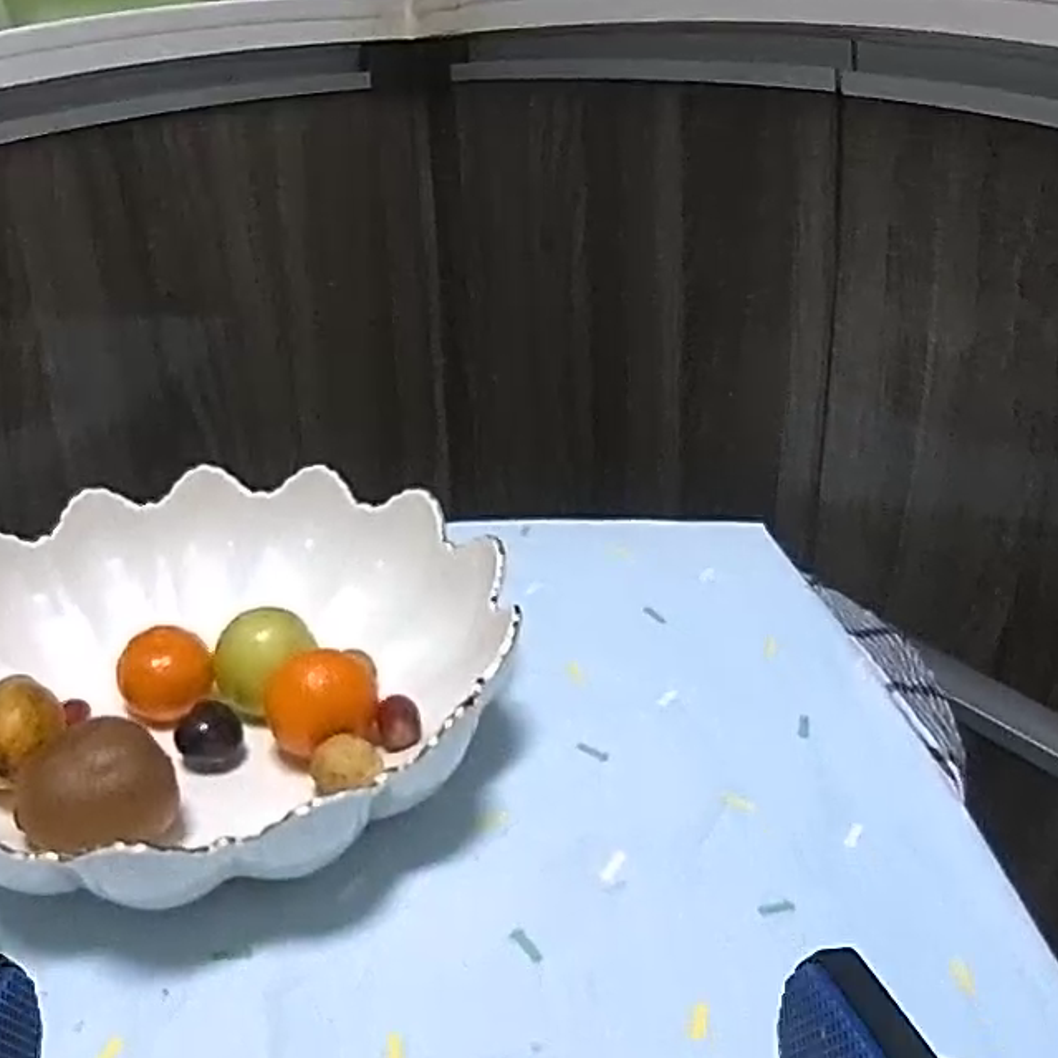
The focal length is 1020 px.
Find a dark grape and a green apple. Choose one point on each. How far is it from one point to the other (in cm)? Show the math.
Dark grape: at (209, 734), depth ~ 41.2 cm
Green apple: at (267, 653), depth ~ 42.9 cm
Difference across the image ~ 4.0 cm
Depth difference = 42.9 - 41.2 = 1.7 cm
Distance = sqrt(difference across the image**2 + depth difference**2) = sqrt(4.0**2 + 1.7**2) = 4.3 cm
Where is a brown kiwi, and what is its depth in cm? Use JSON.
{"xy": [96, 783], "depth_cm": 35.2}
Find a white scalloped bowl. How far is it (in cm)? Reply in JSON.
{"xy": [60, 613], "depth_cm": 49.6}
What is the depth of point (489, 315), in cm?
76.9
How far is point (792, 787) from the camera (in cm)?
39.0
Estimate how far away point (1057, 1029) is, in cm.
26.9
